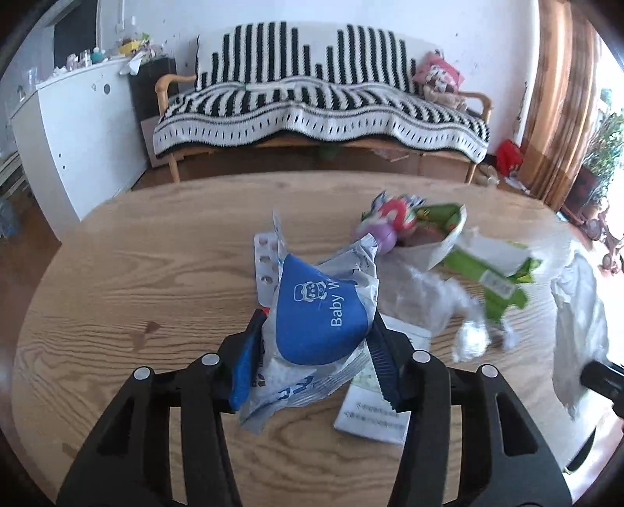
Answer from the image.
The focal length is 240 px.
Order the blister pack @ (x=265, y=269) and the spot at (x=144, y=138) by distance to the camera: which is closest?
The blister pack @ (x=265, y=269).
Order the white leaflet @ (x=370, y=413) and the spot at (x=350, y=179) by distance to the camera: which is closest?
The white leaflet @ (x=370, y=413).
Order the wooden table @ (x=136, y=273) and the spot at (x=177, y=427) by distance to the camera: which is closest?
The spot at (x=177, y=427).
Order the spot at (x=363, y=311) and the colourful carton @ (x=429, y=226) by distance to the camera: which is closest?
The spot at (x=363, y=311).
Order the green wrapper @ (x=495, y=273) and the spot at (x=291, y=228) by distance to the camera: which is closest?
The green wrapper @ (x=495, y=273).
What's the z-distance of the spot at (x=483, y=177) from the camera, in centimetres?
138.7 cm.
